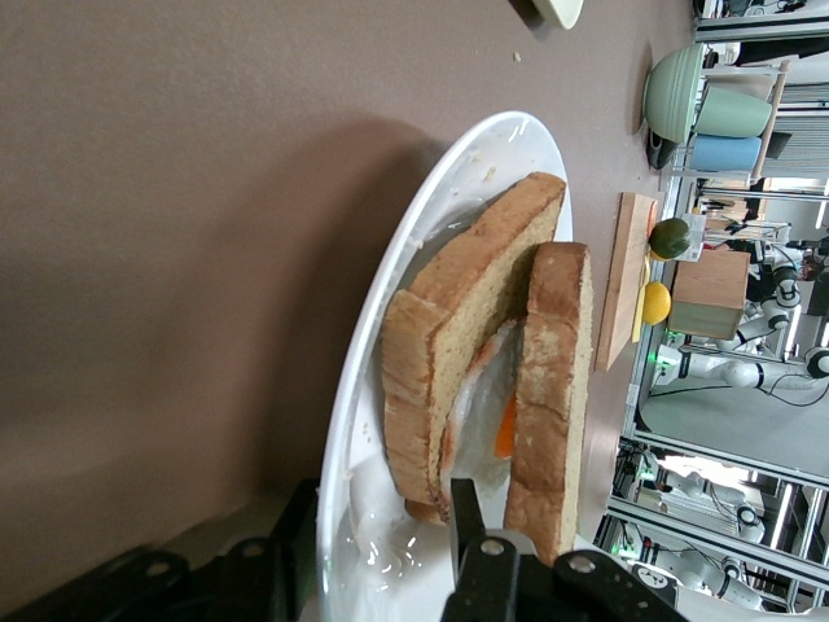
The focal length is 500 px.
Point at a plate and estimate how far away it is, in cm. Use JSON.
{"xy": [384, 563], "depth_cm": 18.0}
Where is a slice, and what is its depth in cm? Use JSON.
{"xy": [438, 320], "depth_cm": 13.8}
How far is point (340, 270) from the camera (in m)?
0.159
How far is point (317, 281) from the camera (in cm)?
15.1
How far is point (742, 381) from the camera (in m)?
2.216
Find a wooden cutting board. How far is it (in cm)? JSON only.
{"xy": [637, 207], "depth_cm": 66.8}
